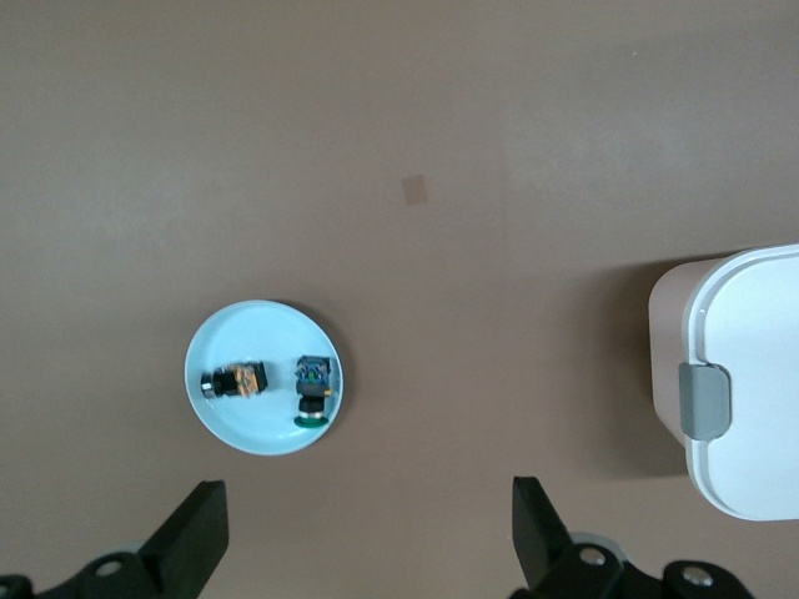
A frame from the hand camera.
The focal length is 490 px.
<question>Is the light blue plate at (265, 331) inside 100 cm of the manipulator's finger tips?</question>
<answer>yes</answer>
